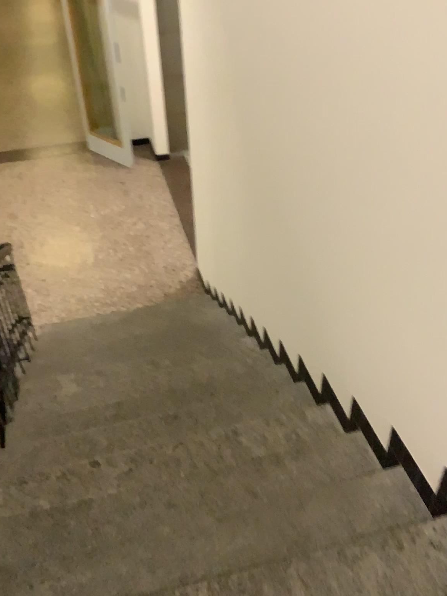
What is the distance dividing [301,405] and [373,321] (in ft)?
2.48

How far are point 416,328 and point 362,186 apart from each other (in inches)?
21.7

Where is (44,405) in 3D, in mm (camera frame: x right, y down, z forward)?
(-1004, 605, 3465)

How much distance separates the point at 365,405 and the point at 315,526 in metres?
0.68

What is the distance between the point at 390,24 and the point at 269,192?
158 cm

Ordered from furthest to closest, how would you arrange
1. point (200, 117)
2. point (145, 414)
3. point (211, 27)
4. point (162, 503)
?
point (200, 117)
point (211, 27)
point (145, 414)
point (162, 503)

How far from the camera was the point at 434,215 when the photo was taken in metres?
1.75

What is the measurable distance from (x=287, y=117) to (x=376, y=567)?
1.93 m

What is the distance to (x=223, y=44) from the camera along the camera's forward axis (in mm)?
3787

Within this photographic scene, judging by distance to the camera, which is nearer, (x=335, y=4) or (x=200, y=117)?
(x=335, y=4)

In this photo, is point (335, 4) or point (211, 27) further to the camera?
point (211, 27)

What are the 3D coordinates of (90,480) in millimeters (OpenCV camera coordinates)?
(-546, 752, 2541)

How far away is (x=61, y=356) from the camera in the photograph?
4376 millimetres

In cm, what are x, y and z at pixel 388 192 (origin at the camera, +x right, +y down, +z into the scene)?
(54, -35, 201)

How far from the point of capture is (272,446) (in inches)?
103

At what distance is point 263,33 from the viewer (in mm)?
2875

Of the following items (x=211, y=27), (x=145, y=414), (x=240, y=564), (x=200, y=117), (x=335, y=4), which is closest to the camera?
(x=240, y=564)

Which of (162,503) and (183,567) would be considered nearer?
(183,567)

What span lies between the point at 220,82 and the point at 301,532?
291 cm

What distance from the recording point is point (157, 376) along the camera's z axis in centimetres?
368

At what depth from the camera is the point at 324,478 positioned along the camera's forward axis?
2298 mm

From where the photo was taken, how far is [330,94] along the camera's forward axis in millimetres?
2297

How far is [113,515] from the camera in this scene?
2.25 metres
